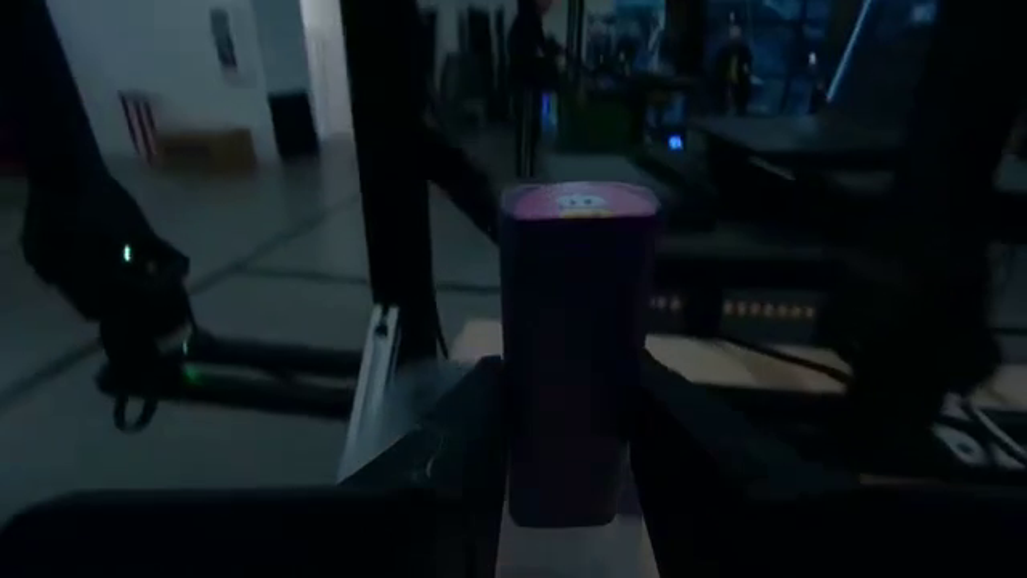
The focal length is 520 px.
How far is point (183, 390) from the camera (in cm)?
45.0
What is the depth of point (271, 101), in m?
4.691
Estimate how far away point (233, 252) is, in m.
3.010
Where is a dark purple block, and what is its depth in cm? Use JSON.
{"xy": [580, 227], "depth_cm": 8.0}
